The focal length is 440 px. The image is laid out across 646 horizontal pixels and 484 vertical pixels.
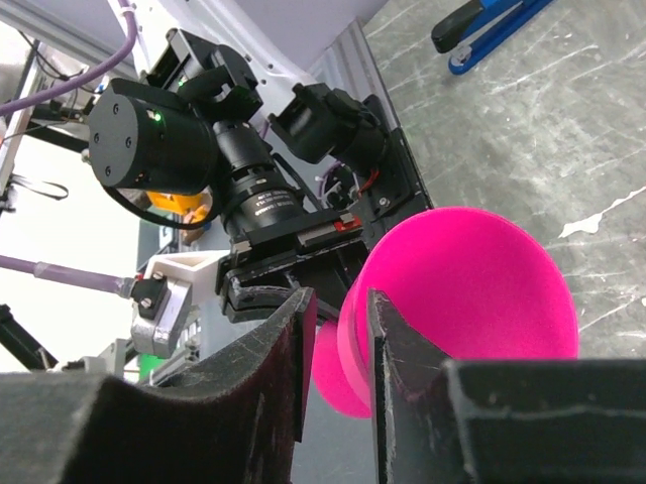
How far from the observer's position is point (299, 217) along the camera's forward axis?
0.30 m

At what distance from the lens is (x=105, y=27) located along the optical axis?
67.0cm

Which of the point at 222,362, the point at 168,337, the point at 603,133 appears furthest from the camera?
the point at 603,133

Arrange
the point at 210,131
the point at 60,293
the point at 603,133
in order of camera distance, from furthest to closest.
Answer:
the point at 60,293
the point at 603,133
the point at 210,131

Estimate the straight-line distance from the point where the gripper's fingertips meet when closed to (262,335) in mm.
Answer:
55

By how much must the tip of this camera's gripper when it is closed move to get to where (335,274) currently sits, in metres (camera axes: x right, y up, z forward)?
(0.003, -0.004, 0.152)

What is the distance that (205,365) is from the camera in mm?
82

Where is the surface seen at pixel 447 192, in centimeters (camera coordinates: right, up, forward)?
(14.2, 5.7, 48.9)

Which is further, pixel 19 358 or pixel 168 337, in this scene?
pixel 19 358

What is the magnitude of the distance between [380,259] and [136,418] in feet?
0.38

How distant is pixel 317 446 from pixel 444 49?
486 mm

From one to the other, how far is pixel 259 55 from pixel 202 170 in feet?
0.77

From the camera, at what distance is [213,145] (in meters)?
0.30

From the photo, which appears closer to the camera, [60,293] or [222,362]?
[222,362]

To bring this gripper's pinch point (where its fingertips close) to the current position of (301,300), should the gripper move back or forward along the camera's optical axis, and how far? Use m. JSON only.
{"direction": "back", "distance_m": 0.023}

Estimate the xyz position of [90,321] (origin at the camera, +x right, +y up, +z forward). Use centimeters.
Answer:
(-135.6, -46.3, 266.5)

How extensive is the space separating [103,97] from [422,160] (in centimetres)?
36.0

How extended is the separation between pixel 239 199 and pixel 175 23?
0.545 feet

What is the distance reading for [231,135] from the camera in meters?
0.33

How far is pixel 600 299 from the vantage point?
0.34 metres

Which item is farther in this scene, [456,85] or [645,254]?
[456,85]

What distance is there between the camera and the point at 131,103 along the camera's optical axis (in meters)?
0.27

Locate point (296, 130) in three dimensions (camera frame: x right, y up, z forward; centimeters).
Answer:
(-2.9, 12.5, 49.5)

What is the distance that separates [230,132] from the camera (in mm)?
333

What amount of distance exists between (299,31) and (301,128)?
0.34 meters

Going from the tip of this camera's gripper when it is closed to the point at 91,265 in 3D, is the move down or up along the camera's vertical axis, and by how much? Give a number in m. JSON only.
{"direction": "down", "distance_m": 0.130}

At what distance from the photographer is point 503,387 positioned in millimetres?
31
